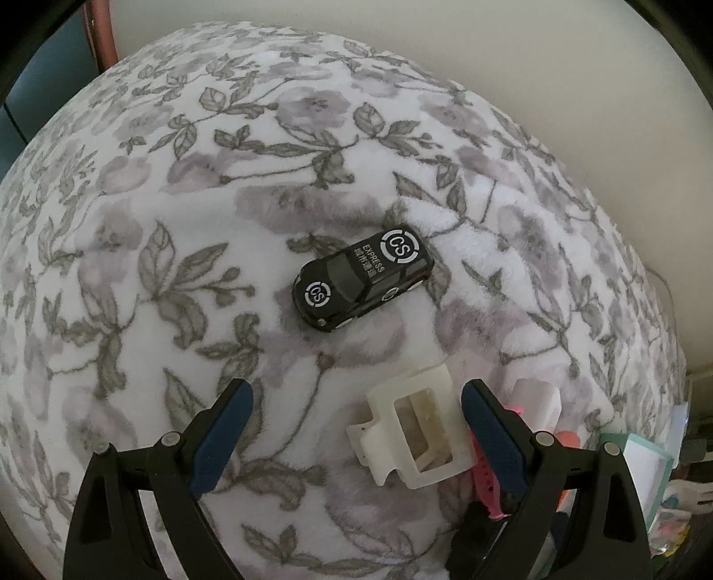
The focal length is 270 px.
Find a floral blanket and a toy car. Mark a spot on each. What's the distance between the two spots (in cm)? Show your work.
Floral blanket: pixel (178, 223), depth ≈ 12.8 cm
Toy car: pixel (363, 277), depth ≈ 11.8 cm
Offset in the image plane ≈ 11.1 cm
Depth offset = 12.8 - 11.8 = 1.0 cm
Straight-line distance = √(offset in the image plane² + depth offset²) = √(11.1² + 1.0²) = 11.1 cm
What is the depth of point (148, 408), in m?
0.104
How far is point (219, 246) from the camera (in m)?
0.134
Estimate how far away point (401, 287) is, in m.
0.135
